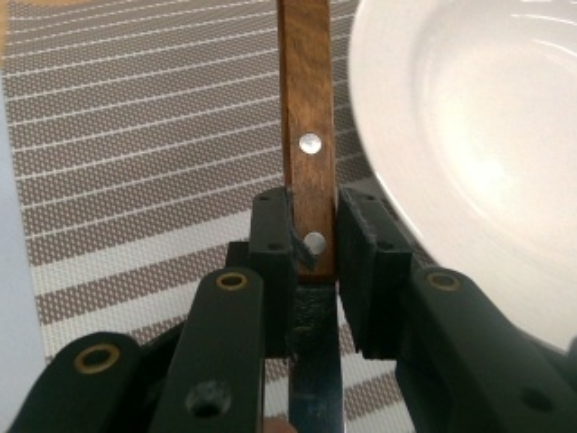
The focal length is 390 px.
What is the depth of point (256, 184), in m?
0.173
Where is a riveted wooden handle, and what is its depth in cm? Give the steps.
Pixel: (307, 85)
Edge pixels: (284, 141), (333, 139)
Size in pixels = sqrt((333 - 284)**2 + (141 - 139)**2) = 49 px
Real size ~ 1.2 cm
Depth = focal length * real size / size in pixels = 390 * 1.2 / 49 = 9.6 cm
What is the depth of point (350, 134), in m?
0.186
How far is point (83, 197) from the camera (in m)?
0.163
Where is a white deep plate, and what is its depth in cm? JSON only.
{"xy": [502, 85], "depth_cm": 19.6}
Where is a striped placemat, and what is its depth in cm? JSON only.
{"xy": [141, 76], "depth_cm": 18.4}
